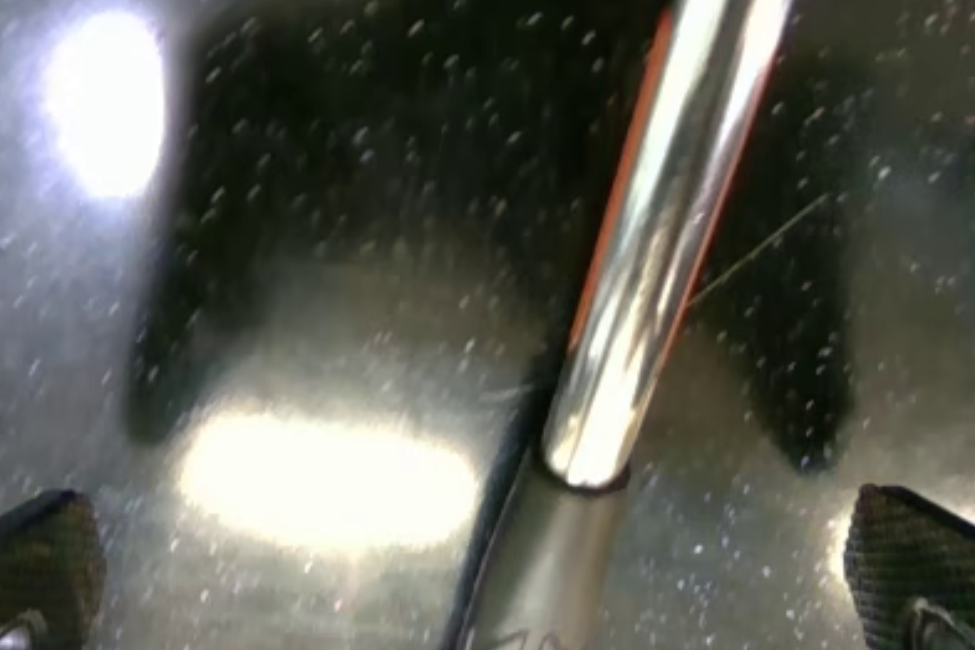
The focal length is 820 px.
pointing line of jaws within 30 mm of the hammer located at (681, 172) no
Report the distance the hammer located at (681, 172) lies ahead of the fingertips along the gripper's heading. 0.006 m.
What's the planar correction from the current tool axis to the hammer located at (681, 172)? Right by 0.021 m, then up by 0.041 m.
